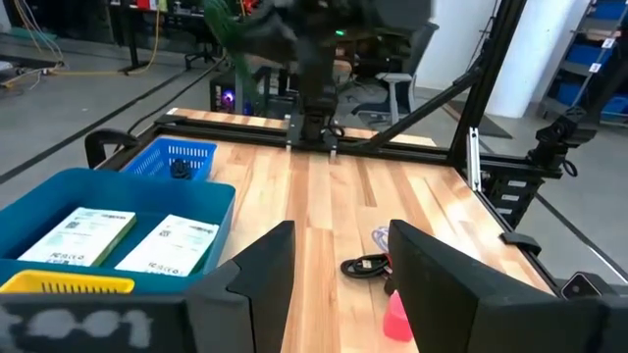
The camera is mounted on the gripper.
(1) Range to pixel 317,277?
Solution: 43 cm
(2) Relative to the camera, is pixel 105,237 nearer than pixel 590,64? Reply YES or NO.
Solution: YES
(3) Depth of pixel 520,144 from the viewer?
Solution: 356 cm
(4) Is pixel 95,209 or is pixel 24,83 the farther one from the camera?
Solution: pixel 24,83
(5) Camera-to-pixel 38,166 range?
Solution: 204 cm
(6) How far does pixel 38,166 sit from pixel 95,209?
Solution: 216 cm
